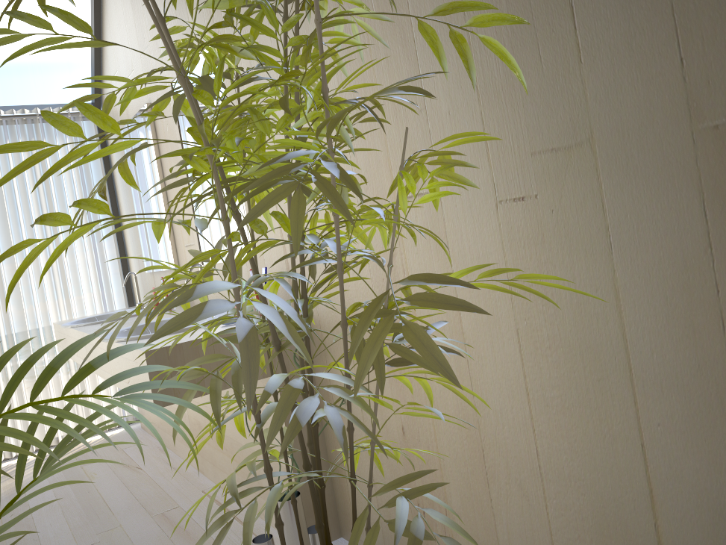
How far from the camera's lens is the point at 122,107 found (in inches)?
43.9

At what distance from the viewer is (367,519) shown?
105 centimetres

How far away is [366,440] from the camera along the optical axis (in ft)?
3.87

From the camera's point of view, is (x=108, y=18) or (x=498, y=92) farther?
(x=108, y=18)

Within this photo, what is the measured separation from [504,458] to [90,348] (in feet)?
6.72

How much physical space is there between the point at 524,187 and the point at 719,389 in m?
0.50

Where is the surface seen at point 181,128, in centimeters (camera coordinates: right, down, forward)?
(-84, -67, 304)

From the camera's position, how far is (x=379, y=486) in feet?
6.61

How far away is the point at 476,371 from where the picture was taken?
1.52m

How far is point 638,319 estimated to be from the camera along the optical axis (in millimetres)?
1126

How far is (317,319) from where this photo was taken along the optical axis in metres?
2.17

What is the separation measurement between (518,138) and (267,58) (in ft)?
1.76

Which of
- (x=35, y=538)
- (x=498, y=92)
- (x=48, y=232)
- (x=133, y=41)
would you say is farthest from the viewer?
(x=48, y=232)

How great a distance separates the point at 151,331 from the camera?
277cm

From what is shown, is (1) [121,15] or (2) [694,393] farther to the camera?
(1) [121,15]

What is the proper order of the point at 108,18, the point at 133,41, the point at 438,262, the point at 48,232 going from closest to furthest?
1. the point at 438,262
2. the point at 133,41
3. the point at 108,18
4. the point at 48,232

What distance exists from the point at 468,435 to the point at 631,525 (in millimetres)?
442

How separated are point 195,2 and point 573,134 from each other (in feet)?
6.46

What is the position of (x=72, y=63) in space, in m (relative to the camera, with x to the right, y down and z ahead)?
(-5.98, -4.30, 13.42)

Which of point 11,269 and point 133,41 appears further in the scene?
point 11,269

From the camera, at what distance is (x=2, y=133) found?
13.1 ft

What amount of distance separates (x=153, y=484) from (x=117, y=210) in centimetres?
199

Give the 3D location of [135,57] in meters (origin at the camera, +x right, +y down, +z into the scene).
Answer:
(-1.22, -1.15, 3.48)
